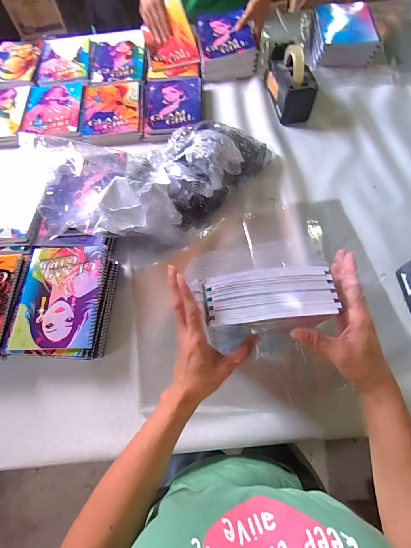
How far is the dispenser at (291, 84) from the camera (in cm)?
69.3
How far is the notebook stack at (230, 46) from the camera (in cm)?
77.9
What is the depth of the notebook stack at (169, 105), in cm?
73.7
